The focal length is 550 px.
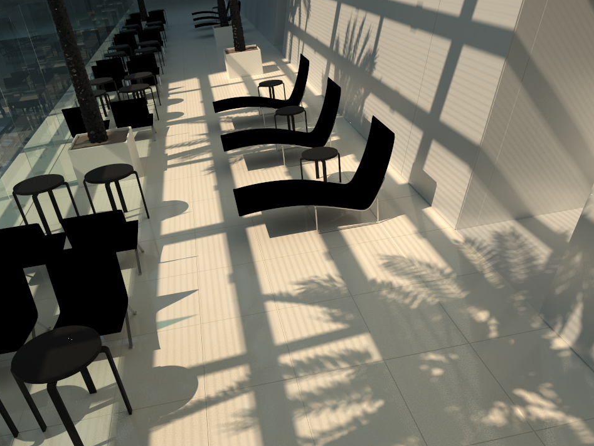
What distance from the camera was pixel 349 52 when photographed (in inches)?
467

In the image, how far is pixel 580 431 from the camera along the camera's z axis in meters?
3.89

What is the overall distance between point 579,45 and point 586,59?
0.64ft

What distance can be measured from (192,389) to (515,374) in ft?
9.29

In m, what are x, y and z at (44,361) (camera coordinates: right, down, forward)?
(-1.94, 1.05, 4.08)

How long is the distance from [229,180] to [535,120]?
4.81 m

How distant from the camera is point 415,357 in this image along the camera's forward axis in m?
4.85

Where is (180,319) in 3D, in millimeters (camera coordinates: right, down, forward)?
(-1248, 1026, 5791)

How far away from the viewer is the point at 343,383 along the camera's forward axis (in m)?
4.63

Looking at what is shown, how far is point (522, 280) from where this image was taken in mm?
5821

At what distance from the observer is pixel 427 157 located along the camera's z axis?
26.0ft

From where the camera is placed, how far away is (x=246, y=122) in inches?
491

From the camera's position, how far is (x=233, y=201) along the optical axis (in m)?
8.59

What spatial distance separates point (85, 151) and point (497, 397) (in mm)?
7890

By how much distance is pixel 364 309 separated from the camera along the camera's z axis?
18.5 feet

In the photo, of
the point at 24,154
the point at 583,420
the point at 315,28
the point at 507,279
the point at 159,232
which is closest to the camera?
the point at 583,420

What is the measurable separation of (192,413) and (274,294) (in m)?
1.89

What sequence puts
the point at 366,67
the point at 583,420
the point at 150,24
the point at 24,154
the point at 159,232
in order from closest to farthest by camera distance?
the point at 583,420
the point at 159,232
the point at 24,154
the point at 366,67
the point at 150,24

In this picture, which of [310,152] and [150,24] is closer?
[310,152]

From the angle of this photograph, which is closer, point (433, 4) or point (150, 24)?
point (433, 4)

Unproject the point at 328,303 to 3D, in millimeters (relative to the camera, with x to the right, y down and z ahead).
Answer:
(336, 850, 5795)

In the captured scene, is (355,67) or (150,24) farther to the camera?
(150,24)

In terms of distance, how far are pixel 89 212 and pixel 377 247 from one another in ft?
15.5
